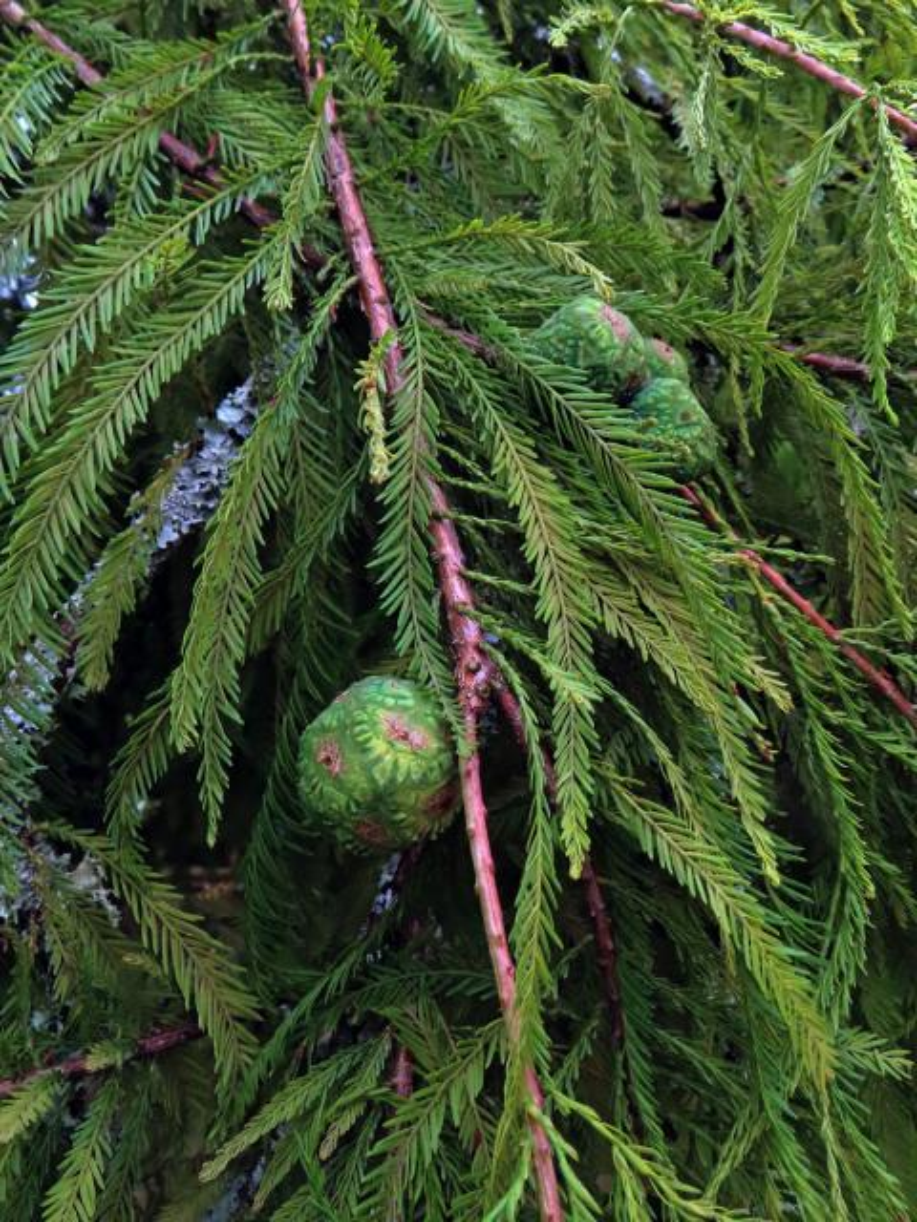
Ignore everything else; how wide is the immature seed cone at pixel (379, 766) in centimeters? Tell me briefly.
2.6cm or so.
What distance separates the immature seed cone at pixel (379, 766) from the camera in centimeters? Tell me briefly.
26.4cm, roughly.
